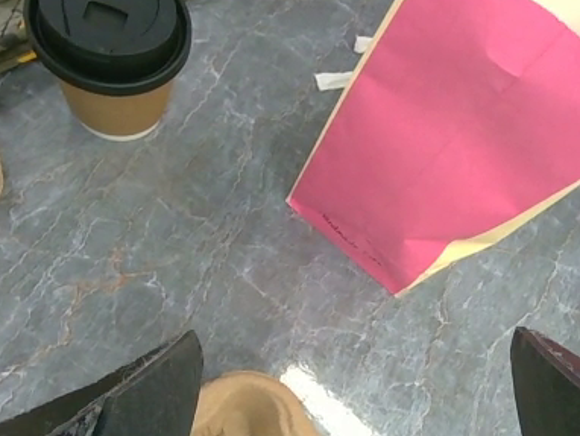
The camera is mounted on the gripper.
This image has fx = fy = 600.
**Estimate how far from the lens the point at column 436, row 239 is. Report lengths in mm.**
344 millimeters.

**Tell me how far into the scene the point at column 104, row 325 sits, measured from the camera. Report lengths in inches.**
15.3 inches.

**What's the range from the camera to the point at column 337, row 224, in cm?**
41.3 centimeters.

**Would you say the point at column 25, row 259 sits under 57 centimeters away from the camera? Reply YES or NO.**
YES.

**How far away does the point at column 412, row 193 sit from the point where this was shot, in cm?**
31.9 centimeters.

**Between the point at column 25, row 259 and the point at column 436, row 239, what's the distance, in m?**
0.257 meters.

